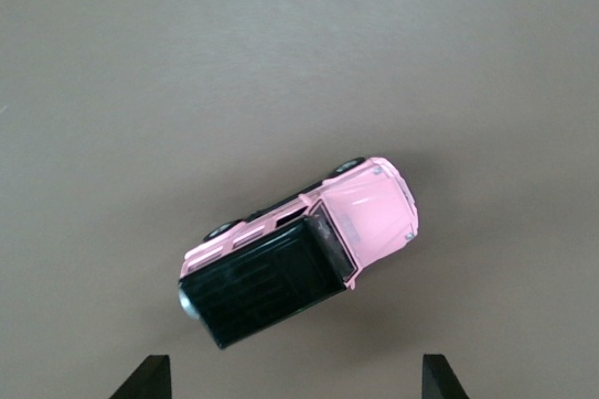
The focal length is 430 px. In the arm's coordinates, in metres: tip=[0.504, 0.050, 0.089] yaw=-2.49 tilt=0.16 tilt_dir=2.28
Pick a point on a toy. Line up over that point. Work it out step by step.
Toy: at (268, 265)
Spot straight below the gripper: (301, 309)
Error right in the image: about -0.014 m
Error up in the image: about 0.022 m
Image right, in the arm's axes = (cos(yaw), sin(yaw)) = (cos(-2.49), sin(-2.49)) = (-0.795, -0.606)
Image up, in the arm's axes = (-sin(yaw), cos(yaw)) = (0.606, -0.795)
Move = error right * image right + error up * image up = -0.014 * (-0.795, -0.606) + 0.022 * (0.606, -0.795) = (0.024, -0.009) m
Goal = tip + move = (0.504, 0.050) + (0.024, -0.009) = (0.528, 0.041) m
Distance to move = sqrt(0.024^2 + (-0.009)^2) = 0.026 m
Lined up before moving (within 0.02 m)? 0.026 >= 0.02, so no
